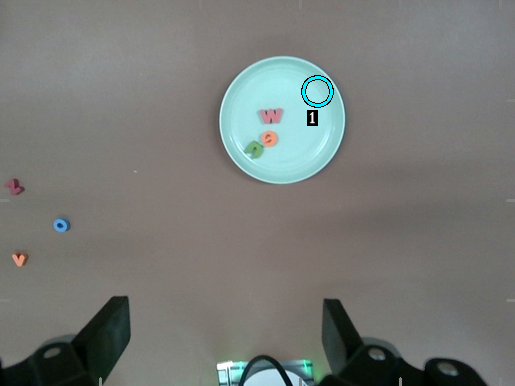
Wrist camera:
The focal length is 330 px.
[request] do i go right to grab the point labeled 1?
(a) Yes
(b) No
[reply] (a) Yes
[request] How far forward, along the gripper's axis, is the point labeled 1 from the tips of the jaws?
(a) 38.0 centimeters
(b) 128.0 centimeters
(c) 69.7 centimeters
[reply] (a) 38.0 centimeters
